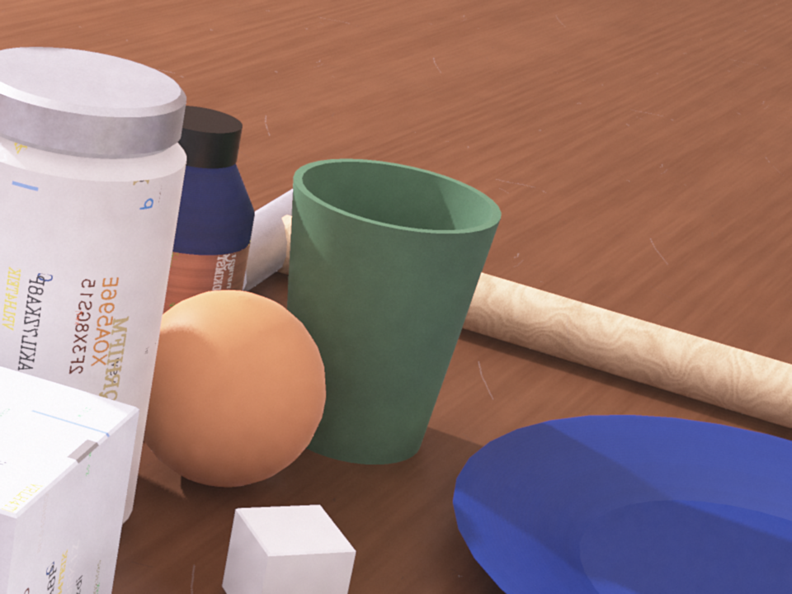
What's the camera's distance to the jar at pixel (x=87, y=220)? Answer in a sentence. -> In camera coordinates, the jar at pixel (x=87, y=220) has a depth of 547 mm.
Report the depth value at the cup at pixel (x=383, y=294). Answer in a sentence. -> The cup at pixel (x=383, y=294) is at a depth of 658 mm.
Compute the depth of the spot at (x=163, y=40) in camera coordinates. Answer in a sentence. -> Relative to the camera, the spot at (x=163, y=40) sits at a depth of 1186 mm.
Camera-to-ball at pixel (x=233, y=388) range? Answer in a sentence. -> The depth of the ball at pixel (x=233, y=388) is 616 mm.
Is the spot at (x=251, y=520) less than 420 mm away from where the picture was taken? -> No
Quick one: depth of the block at pixel (x=287, y=553)? Answer in a sentence. -> In this image, the depth of the block at pixel (x=287, y=553) is roughly 562 mm.
Which has the lower depth value, the spot at (x=777, y=322) or the spot at (x=170, y=449)? Answer in a sentence. -> Between the spot at (x=777, y=322) and the spot at (x=170, y=449), the lens is nearest to the spot at (x=170, y=449).
